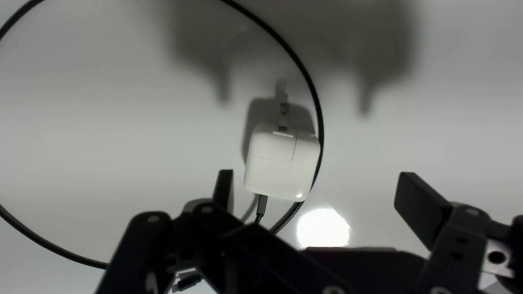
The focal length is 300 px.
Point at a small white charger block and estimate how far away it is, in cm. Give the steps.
Location: (284, 150)
Endpoints: (247, 154), (315, 170)
Span in pixels = √((315 − 247)² + (170 − 154)²) = 70 px
True span ≈ 4.5 cm
Distance from the camera = focal length × true span / span in pixels = 300 × 4.5 / 70 = 19.3 cm
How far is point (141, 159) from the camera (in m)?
0.235
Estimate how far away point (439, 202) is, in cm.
12.6
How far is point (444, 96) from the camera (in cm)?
20.6
